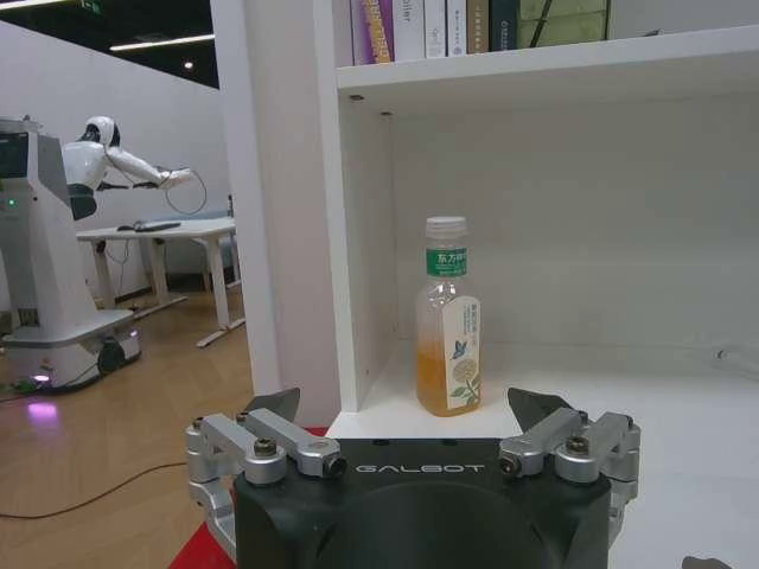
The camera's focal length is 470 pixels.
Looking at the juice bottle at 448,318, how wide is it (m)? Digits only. 0.065
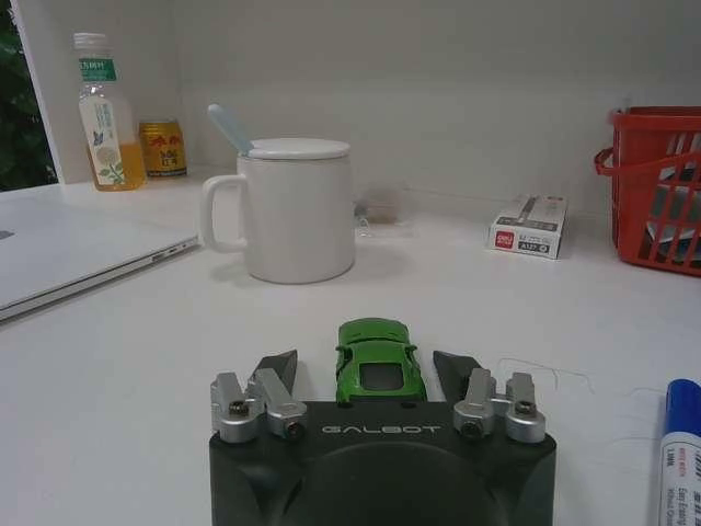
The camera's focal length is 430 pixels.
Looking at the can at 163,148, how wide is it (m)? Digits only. 0.060
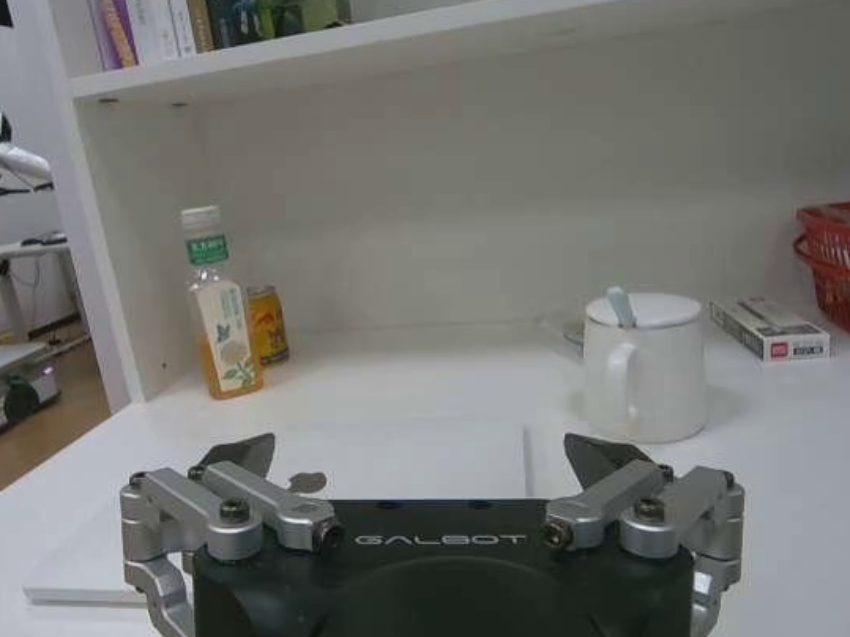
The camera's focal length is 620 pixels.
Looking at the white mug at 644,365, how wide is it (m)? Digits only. 0.089
